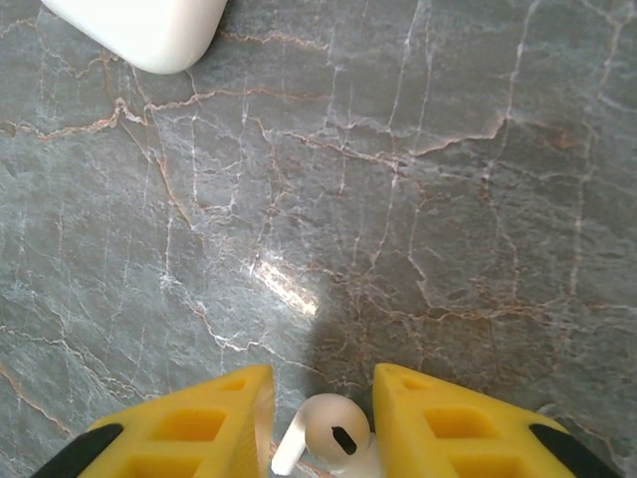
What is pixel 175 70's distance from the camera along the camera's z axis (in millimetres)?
96

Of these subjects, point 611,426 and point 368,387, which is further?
point 368,387

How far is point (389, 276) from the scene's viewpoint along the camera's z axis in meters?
0.089

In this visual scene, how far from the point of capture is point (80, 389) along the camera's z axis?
144 millimetres

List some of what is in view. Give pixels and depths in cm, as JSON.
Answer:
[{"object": "pinched white earbud", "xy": [333, 436], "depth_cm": 8.6}]

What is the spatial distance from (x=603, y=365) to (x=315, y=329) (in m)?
0.061

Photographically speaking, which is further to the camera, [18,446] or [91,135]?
[18,446]

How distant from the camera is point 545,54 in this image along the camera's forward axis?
0.071m

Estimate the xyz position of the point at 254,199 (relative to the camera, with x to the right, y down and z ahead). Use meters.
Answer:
(-0.018, -0.009, 0.101)

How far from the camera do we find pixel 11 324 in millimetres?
157

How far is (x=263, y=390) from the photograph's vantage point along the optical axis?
80mm

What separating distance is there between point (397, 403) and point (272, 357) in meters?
0.044

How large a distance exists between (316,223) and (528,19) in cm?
5.9

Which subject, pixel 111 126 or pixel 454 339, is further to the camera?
pixel 111 126

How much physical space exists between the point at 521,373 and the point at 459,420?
1.9 centimetres

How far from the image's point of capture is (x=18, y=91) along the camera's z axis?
0.445 feet

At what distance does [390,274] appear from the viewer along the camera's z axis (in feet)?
0.291

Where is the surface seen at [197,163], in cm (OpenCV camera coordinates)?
(-3.4, -2.0, 10.7)
